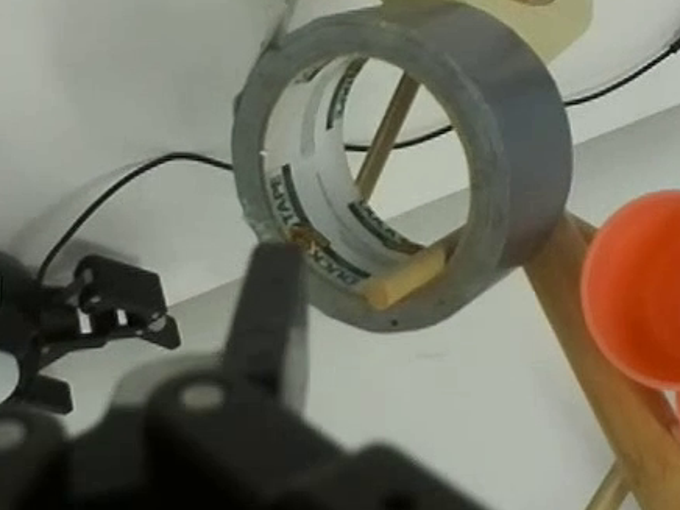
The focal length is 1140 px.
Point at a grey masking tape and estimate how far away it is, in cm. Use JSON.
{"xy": [443, 41], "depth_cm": 33.9}
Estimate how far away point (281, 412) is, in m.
0.114
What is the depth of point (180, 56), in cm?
61.2
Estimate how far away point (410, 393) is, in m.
0.824
